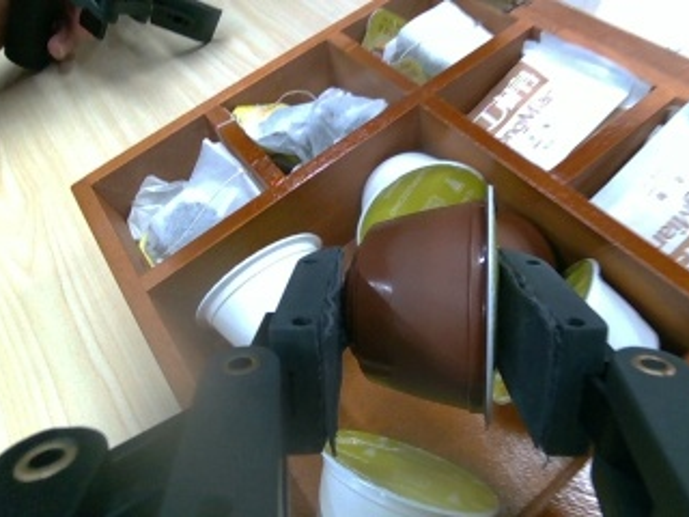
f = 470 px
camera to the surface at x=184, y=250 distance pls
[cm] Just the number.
16.5
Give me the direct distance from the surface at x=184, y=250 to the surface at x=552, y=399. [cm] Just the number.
13.1
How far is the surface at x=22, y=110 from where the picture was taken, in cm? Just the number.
32.3
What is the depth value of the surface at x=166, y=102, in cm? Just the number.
29.6
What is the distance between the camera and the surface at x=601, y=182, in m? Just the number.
0.154
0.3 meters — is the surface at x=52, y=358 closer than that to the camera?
yes
